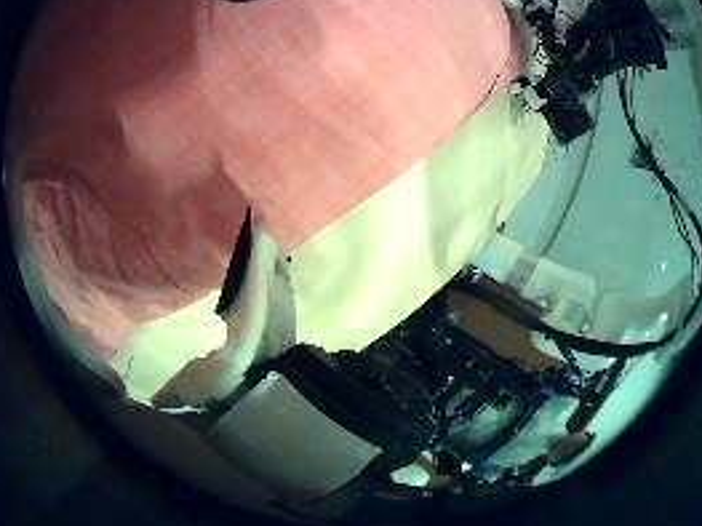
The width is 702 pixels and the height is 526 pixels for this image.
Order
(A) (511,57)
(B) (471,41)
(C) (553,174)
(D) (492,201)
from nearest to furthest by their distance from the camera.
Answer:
(B) (471,41)
(A) (511,57)
(D) (492,201)
(C) (553,174)

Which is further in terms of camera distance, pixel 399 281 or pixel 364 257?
pixel 399 281

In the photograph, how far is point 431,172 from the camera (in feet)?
0.516

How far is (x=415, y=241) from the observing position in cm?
21.5

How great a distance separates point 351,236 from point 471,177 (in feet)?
0.540

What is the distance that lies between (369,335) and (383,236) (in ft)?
0.643

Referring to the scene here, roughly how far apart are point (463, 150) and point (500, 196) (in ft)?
0.677

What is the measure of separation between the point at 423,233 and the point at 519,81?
24.0 centimetres

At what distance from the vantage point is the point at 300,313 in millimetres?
197

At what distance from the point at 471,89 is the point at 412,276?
0.742ft

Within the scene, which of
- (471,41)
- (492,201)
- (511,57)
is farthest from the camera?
(492,201)

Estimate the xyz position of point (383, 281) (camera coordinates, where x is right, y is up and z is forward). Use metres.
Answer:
(0.034, -0.021, 0.232)

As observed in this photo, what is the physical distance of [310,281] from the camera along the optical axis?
0.173m

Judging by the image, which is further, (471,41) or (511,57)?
(511,57)

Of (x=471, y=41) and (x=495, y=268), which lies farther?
(x=495, y=268)

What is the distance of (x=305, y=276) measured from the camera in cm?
16.5

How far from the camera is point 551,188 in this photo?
74.9 centimetres

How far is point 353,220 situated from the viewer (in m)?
0.149

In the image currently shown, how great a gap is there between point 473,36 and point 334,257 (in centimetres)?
23.2

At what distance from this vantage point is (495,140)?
185mm

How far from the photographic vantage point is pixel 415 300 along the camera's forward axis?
1.078 feet

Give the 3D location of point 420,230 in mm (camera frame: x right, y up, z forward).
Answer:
(72, 30, 208)

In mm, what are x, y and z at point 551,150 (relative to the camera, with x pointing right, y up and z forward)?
(993, 408, 601)
